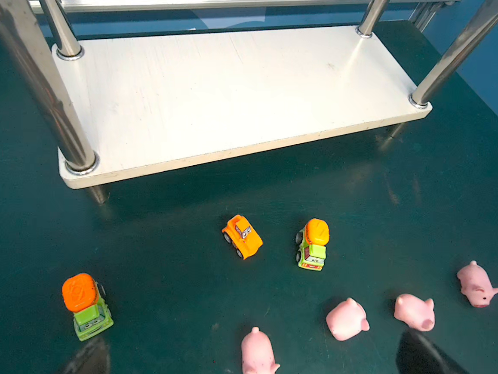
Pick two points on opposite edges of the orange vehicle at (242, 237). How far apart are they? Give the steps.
True span ~ 4.6 cm
Endpoints: (229, 220), (255, 253)
Apparent span = sqrt((255 - 229)**2 + (253 - 220)**2) = 42 px
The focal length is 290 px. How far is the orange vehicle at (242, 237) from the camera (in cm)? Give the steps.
Distance = focal length * true span / apparent span = 290 * 4.6 / 42 = 31.8 cm
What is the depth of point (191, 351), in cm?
28.1
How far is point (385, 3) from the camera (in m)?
0.45
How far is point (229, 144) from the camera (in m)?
0.33
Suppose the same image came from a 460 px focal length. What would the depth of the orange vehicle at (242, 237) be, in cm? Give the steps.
Distance = focal length * true span / apparent span = 460 * 4.6 / 42 = 50.4 cm
